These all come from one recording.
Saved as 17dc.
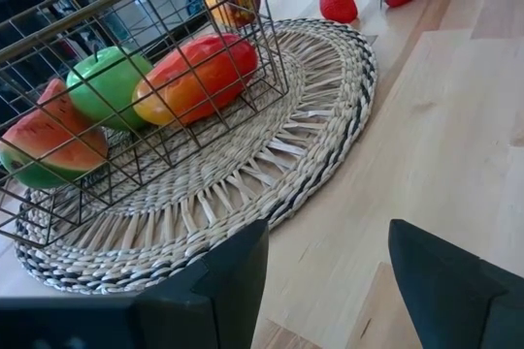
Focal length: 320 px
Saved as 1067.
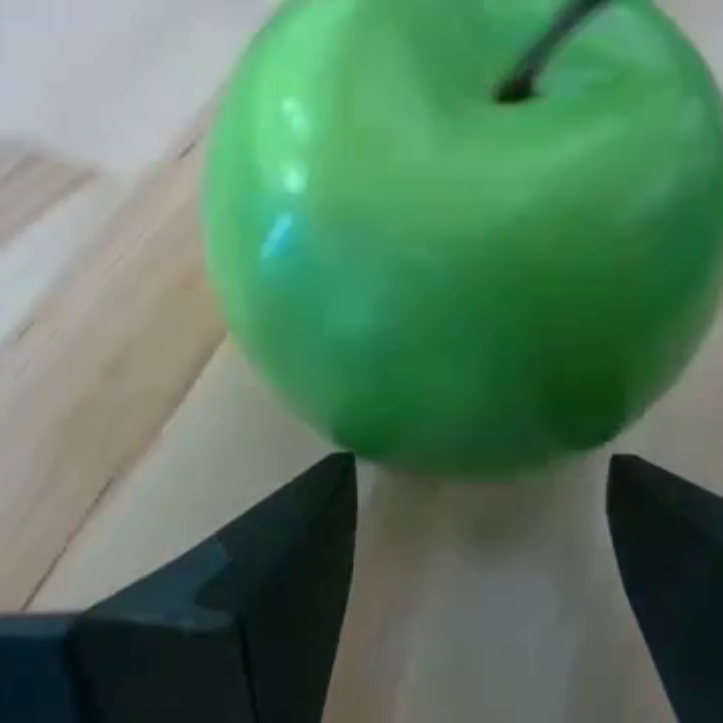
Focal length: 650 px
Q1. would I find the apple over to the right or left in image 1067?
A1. right

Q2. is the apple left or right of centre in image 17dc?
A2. left

